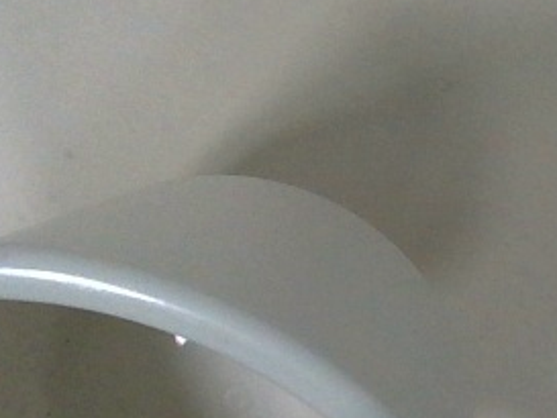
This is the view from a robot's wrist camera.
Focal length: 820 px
The distance between the lens and pixel column 107, row 257 is 7.0cm.
The distance separating pixel column 547, row 117 and pixel column 17, row 149 is roughly 12.0cm.
As far as I can tell, pixel column 17, row 149 is 19.4cm from the camera.
Between pixel column 386, row 188 and pixel column 39, row 264, the nearer to the camera turns out to be pixel column 39, row 264.
Pixel column 547, row 117 is at a depth of 18.3cm.
Measured from the camera, pixel column 129, row 23 is 18.8cm away.
The direct distance between pixel column 129, row 23 and pixel column 386, row 188 works out to 6.7cm.
distance from pixel column 107, row 257 to pixel column 39, row 264 is roughly 0.5cm
